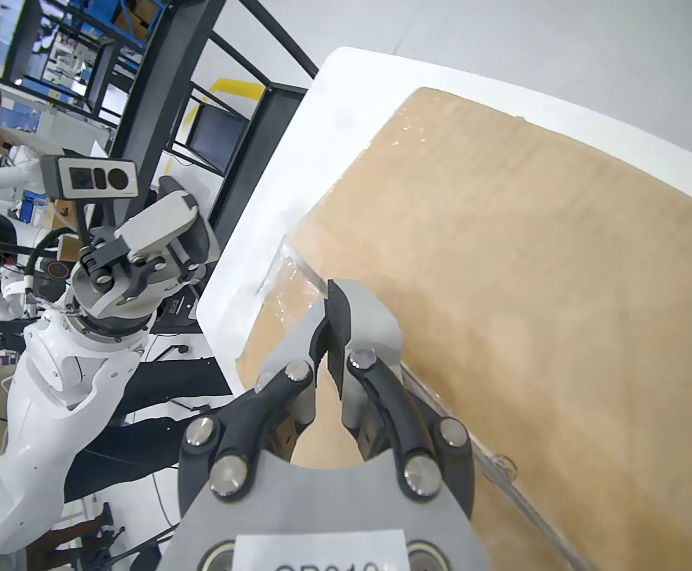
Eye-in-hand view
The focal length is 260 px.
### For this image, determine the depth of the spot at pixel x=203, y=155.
about 1549 mm

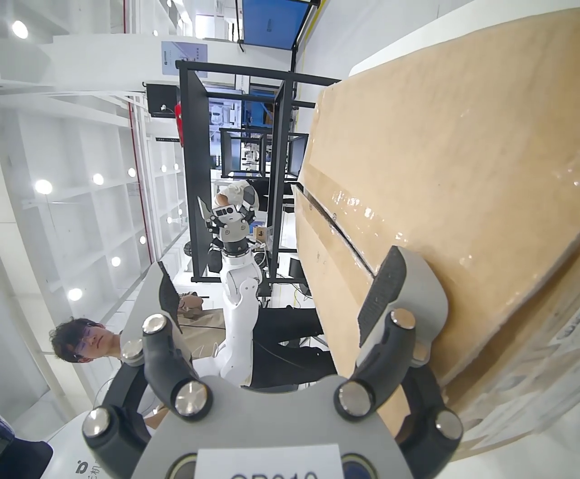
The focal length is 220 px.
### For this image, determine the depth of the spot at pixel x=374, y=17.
about 1437 mm

